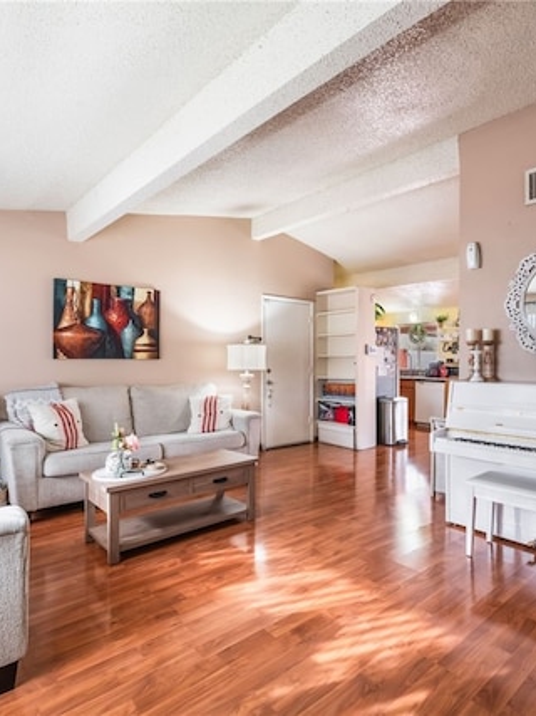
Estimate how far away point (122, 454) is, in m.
2.954
